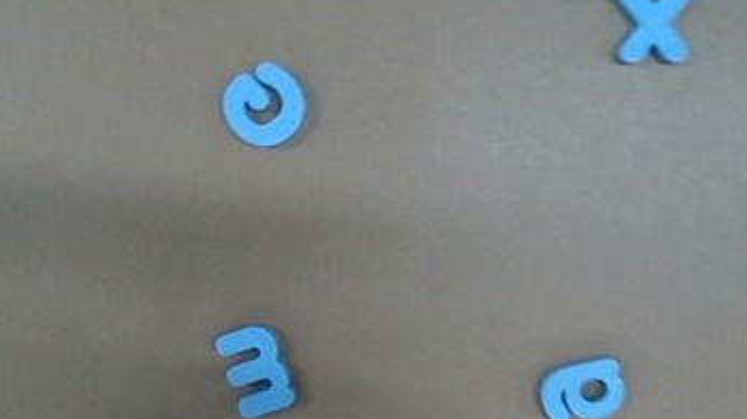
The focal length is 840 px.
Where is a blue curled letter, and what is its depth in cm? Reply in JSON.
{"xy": [565, 387], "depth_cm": 34.2}
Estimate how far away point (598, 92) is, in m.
0.33
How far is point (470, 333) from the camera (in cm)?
34.8
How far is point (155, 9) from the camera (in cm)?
33.8
